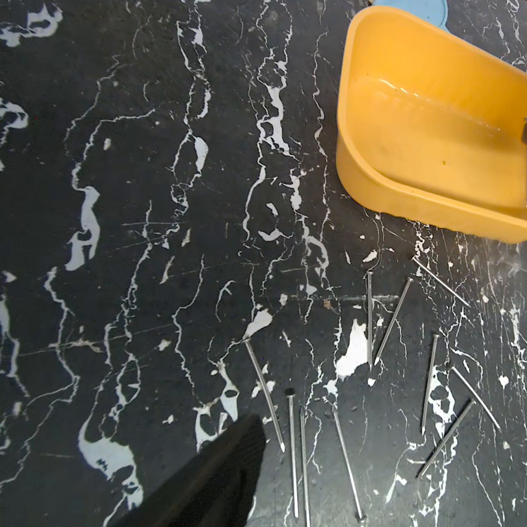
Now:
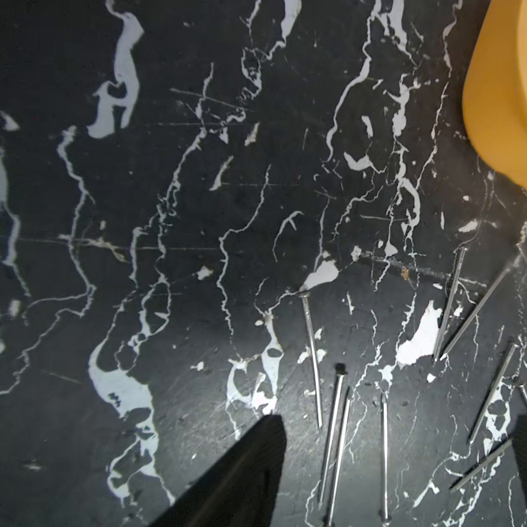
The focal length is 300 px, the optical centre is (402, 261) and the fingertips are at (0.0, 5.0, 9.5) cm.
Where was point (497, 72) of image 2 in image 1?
[342, 151]
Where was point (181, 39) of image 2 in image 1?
[126, 191]
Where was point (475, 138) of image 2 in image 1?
[353, 195]
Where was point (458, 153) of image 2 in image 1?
[347, 208]
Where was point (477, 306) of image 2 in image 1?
[395, 314]
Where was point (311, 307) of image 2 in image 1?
[254, 349]
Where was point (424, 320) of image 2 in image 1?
[353, 336]
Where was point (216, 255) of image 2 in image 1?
[172, 328]
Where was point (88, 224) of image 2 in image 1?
[70, 331]
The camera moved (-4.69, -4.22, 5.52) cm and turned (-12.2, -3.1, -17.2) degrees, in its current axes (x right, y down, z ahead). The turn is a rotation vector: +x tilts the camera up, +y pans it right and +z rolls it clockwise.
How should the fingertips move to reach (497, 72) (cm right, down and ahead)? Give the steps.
Match in image 1: (342, 151)
Lens distortion: small
With the camera's turn undone = (342, 151) rotated by (12.2, 3.1, 17.2) degrees = (402, 61)
Shift in x = 402 - 497 = -95 px
Pixels from centre = 402 - 402 = 0 px
Depth = (focal length × move right - pixels from centre × move ahead) / shift = (300 × (-4.69) - 0 × 5.52) / (-95) = (-1407 - 0) / (-95) = -1407 / (-95) = 14.8 cm
Right of the camera ≈ 4.7 cm
Down from the camera ≈ -8.8 cm
Offset = (right, down, depth) - fingertips = (4.7, -8.8, 14.8) - (0.0, 5.0, 9.5) = (4.7, -13.8, 5.3) cm
Would closing now pinch that exact spot? no
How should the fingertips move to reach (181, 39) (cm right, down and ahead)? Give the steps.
Match in image 1: (126, 191)
Lens distortion: small
With the camera's turn undone = (126, 191) rotated by (12.2, 3.1, 17.2) degrees = (172, 41)
Shift in x = 172 - 181 = -9 px, too small to triangulate
Depth ≈ 13.5 cm
Right of the camera ≈ -10.0 cm
Down from the camera ≈ -9.4 cm
Offset = (right, down, depth) - fingertips = (-10.0, -9.4, 13.5) - (0.0, 5.0, 9.5) = (-10.0, -14.4, 4.0) cm
Would closing now pinch that exact spot? no
